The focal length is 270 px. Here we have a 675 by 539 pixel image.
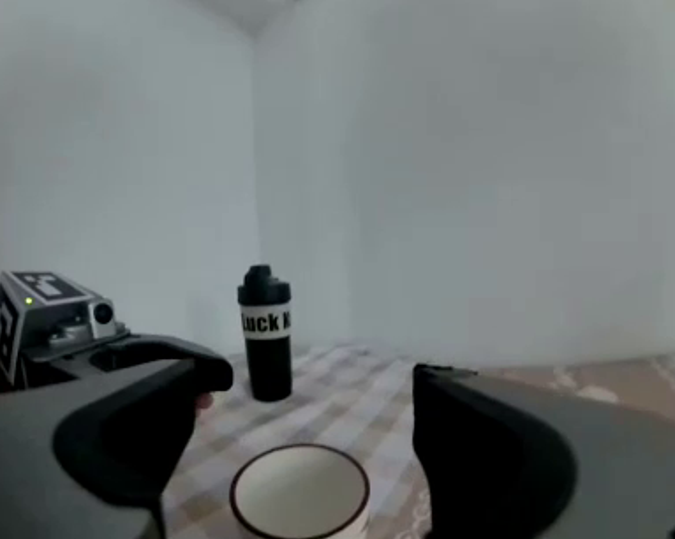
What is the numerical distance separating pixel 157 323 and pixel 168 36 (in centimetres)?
81.0

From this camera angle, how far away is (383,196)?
0.560 meters

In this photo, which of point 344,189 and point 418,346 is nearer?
point 418,346

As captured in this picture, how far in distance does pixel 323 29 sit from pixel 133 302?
0.891 m

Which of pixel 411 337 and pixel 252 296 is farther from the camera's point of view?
pixel 411 337

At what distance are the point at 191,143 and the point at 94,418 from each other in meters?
0.746

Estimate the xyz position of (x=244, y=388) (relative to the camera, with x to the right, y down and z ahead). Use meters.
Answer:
(-0.159, 0.214, 0.437)

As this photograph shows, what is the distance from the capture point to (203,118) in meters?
0.620

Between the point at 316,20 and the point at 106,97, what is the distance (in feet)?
2.112

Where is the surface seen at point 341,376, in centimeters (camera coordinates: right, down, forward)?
(0.9, 19.6, 48.2)

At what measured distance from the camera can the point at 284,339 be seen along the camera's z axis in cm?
40.6

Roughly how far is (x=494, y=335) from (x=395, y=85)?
55.7 cm

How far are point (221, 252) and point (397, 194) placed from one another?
0.470 meters

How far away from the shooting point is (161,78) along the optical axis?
0.503m

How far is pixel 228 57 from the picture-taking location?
0.679 metres

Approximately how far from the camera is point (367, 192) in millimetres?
579

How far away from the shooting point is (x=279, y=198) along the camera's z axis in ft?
2.355

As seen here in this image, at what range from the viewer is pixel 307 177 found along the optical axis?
66.2 cm

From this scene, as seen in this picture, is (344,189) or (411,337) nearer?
(411,337)

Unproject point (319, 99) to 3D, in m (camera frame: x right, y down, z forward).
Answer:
(-0.038, -0.454, 0.625)

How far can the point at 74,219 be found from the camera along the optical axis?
372 millimetres
